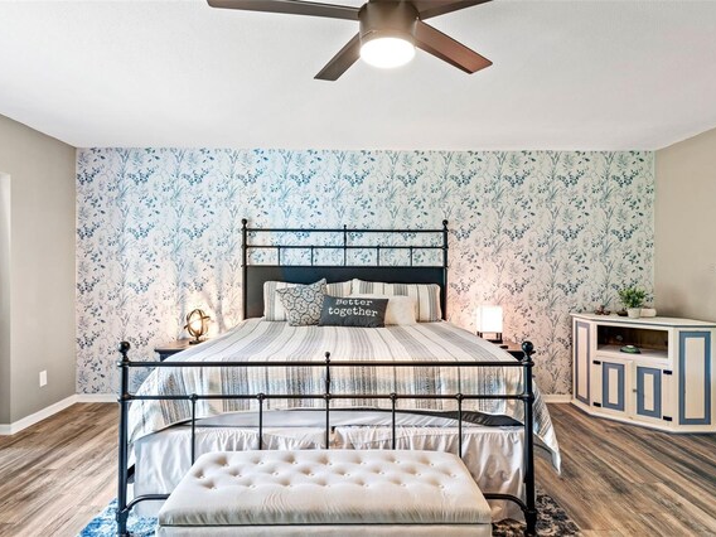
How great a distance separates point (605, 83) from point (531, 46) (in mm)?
798

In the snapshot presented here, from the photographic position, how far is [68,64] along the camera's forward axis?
2617 mm

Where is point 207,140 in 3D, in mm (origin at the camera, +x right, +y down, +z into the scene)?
(-1336, -1134, 4194)

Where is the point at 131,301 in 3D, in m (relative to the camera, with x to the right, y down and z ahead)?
(-2.14, 0.32, 4.46)

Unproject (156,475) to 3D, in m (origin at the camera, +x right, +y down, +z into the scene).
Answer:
(-0.97, 1.00, 2.29)

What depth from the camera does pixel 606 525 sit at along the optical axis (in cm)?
236

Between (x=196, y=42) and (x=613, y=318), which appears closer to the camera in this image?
(x=196, y=42)

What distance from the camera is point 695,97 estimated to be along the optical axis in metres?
3.17

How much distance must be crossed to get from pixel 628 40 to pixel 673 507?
2.42m

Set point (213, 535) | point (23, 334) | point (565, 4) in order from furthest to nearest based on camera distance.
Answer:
point (23, 334), point (565, 4), point (213, 535)

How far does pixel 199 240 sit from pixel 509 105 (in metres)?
2.94

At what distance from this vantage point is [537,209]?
4548 millimetres

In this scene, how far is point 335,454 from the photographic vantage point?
80.7 inches

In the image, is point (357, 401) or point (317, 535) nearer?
point (317, 535)

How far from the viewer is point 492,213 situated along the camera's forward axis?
4553 millimetres

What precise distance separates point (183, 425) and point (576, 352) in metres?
3.54

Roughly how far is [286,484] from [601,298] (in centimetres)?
382

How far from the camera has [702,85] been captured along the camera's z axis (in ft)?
9.67

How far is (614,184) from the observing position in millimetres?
4556

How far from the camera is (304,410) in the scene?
2.35 meters

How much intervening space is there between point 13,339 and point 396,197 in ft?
11.1

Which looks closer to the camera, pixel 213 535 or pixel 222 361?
pixel 213 535

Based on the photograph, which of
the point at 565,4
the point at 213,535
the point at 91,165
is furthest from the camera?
the point at 91,165
